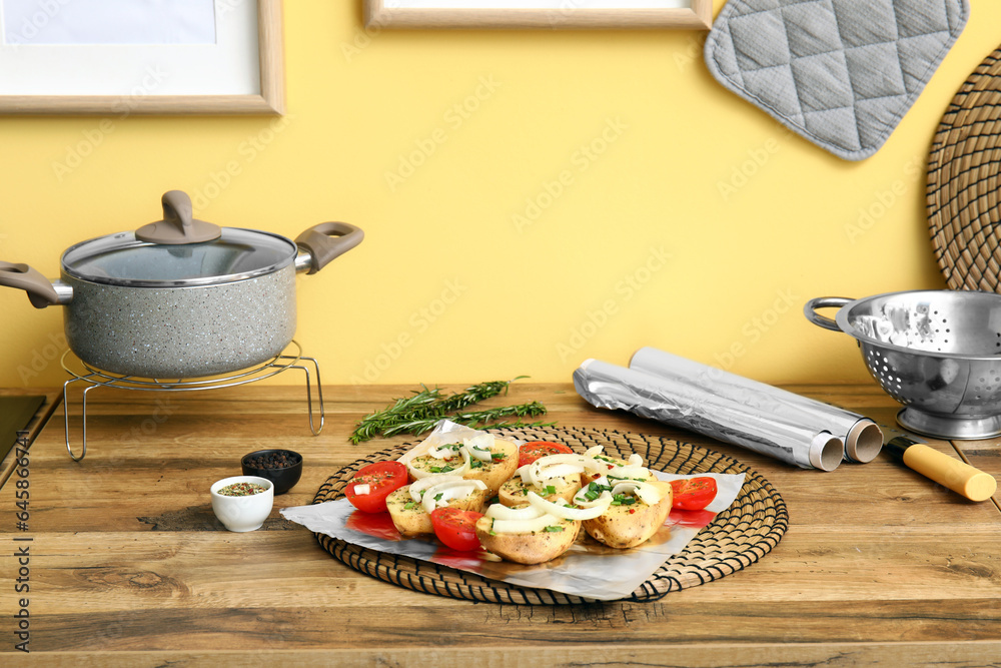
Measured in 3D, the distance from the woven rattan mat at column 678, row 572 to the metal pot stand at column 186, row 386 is 0.459 metres.
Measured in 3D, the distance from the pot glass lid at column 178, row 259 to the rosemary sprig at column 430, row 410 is 0.279 metres.
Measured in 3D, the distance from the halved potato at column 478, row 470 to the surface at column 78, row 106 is 0.525 metres.
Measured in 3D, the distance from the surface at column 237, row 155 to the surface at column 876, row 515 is 0.672 metres.
